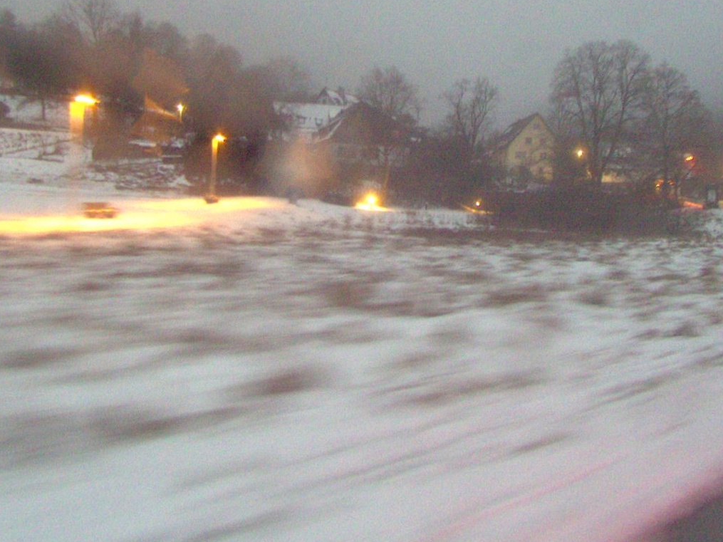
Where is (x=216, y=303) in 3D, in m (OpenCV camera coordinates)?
(-1.82, 0.39, 8.81)

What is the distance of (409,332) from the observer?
796 centimetres

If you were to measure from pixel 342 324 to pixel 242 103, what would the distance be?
66887 mm

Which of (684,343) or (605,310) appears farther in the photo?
(605,310)

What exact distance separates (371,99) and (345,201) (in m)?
11.1

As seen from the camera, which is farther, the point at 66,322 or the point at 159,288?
the point at 159,288

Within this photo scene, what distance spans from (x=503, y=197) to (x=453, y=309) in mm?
60879

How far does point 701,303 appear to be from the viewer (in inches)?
453

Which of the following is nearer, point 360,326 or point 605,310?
point 360,326

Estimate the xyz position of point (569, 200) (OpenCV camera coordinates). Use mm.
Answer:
(17906, -5917, 61723)

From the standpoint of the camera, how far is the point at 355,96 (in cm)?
7179

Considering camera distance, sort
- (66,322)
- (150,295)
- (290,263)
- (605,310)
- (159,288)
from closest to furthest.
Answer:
(66,322) → (150,295) → (605,310) → (159,288) → (290,263)

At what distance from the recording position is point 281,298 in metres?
9.11

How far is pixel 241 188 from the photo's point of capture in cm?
7074

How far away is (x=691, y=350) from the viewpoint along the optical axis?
8.28 meters

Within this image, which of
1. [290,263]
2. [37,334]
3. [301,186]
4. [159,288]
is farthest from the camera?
[301,186]

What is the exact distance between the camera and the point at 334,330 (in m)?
7.57

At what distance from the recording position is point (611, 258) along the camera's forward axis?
737 inches

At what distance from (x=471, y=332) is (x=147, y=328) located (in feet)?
11.1

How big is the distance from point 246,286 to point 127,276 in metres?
2.14

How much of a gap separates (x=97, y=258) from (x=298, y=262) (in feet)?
14.0

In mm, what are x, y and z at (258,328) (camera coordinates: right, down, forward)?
(-1083, 582, 7431)

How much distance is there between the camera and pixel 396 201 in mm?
78225
